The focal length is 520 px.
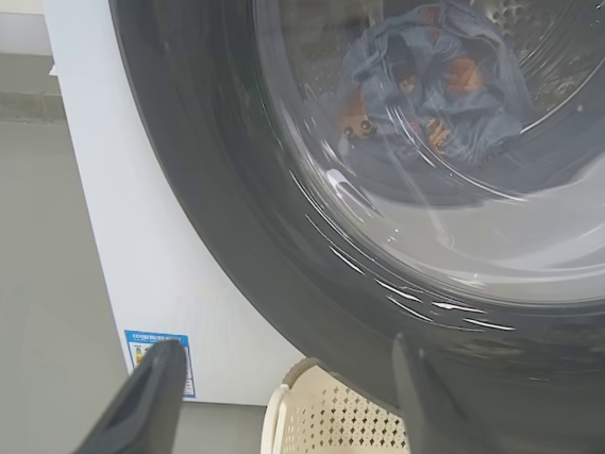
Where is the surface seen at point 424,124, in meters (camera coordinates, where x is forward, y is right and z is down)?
(0.443, 0.103, -0.085)

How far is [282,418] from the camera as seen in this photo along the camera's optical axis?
458 millimetres

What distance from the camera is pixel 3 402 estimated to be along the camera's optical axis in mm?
583

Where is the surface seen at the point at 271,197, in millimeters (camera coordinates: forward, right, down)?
(383, -22, -21)

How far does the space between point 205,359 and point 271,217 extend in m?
0.224

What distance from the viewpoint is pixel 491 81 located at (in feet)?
1.481

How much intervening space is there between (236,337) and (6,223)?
0.547m

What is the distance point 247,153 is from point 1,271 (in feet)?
1.881

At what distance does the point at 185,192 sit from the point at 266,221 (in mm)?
62

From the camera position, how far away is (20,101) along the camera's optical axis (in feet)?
3.478

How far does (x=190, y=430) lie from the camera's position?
565mm

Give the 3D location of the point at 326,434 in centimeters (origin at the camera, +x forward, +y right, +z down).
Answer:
(54.7, 2.7, 22.5)

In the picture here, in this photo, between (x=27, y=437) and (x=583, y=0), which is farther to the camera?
(x=27, y=437)

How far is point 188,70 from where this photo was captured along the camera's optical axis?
337 mm

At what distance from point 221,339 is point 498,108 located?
336 millimetres

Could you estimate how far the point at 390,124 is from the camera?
427 mm

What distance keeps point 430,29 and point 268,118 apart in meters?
0.174

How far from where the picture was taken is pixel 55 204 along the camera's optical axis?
90.0 cm

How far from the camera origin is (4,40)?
113.3cm

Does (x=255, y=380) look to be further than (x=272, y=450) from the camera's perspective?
Yes
